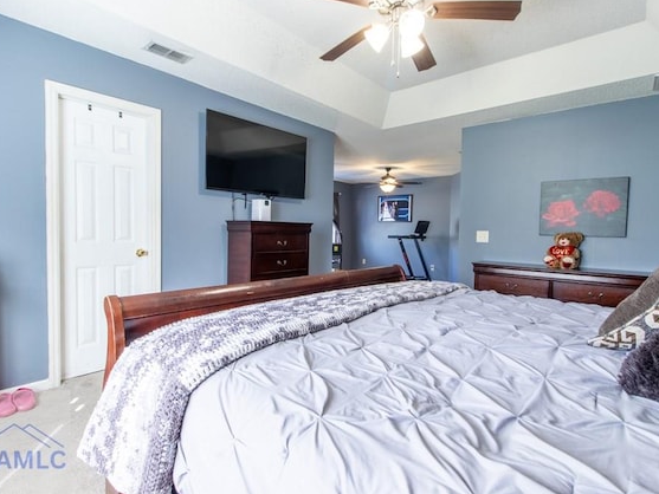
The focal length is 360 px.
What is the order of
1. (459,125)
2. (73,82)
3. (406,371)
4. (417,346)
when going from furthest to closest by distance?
(459,125), (73,82), (417,346), (406,371)

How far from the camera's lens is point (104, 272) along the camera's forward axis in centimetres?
281

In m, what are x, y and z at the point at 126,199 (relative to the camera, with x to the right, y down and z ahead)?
(-1.62, -0.38, 2.90)

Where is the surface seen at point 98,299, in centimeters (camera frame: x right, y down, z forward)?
(-176, 40, 279)

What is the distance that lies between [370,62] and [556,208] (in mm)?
2346

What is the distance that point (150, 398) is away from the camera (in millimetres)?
1000

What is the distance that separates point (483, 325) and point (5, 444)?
7.88 ft

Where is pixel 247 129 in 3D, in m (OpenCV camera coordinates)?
(-0.80, -1.16, 3.52)

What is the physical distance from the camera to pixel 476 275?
3.77 meters

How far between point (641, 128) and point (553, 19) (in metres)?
1.39

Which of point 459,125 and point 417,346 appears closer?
point 417,346

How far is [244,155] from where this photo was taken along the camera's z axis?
3.50 m

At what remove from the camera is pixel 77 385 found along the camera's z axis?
256 centimetres

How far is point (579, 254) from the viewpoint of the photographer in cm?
338

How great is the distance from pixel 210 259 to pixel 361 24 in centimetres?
238

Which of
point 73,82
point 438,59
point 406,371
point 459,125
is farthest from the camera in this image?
point 459,125

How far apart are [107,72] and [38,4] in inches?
21.9

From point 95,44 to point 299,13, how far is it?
4.86 ft

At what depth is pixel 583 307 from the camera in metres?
1.81

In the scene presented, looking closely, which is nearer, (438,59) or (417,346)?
(417,346)

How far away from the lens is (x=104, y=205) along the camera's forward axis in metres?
2.79

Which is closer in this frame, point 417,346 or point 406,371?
point 406,371

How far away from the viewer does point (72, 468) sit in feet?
5.48
